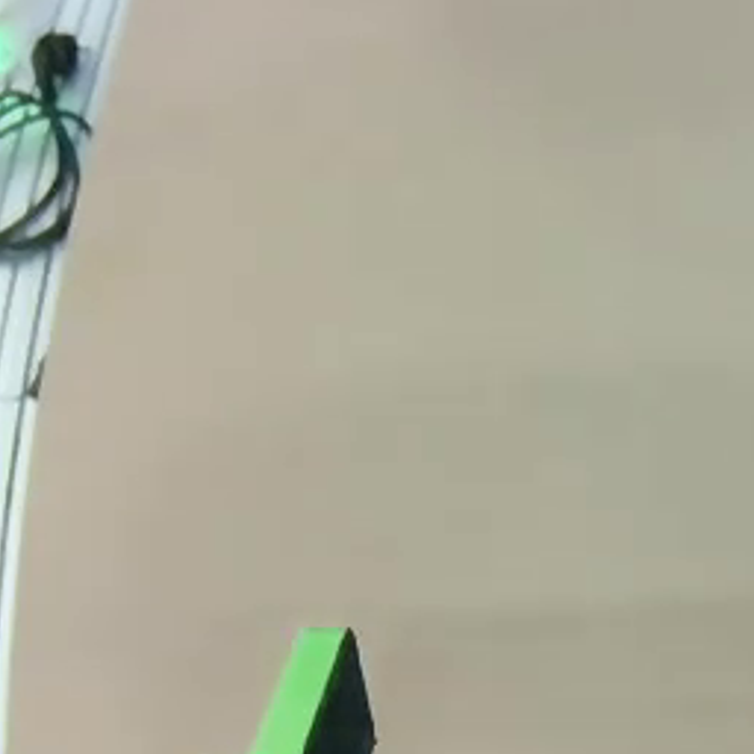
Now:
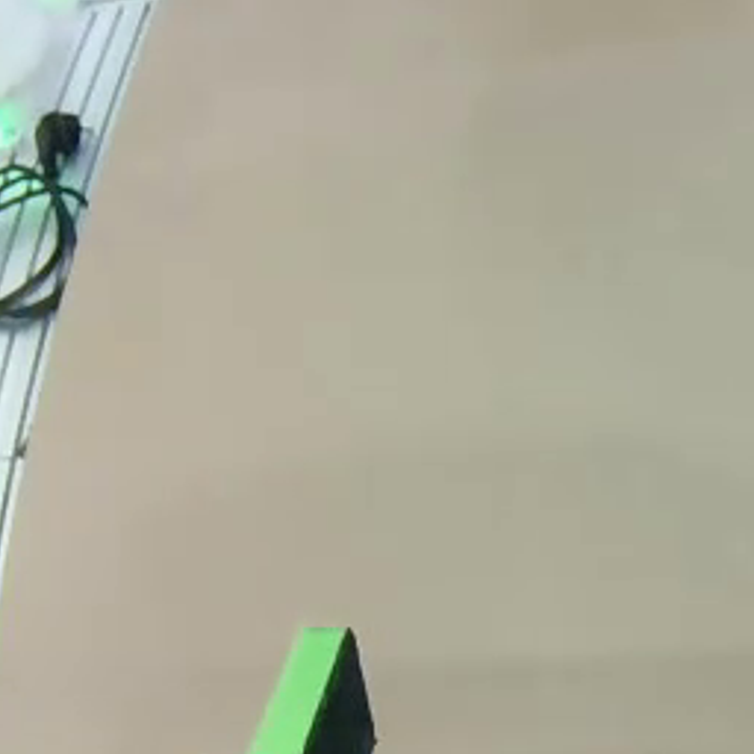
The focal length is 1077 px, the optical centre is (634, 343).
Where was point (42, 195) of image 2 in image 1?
[40, 121]
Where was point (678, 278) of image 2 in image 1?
[716, 199]
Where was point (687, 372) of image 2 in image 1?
[728, 298]
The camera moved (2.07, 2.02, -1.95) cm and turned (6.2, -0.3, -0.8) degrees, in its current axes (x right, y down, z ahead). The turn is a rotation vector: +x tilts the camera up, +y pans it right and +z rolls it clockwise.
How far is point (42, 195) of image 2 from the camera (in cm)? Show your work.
Match in image 1: (40, 121)
Lens distortion: too large to triangulate
Depth by eye ≈ 76.4 cm
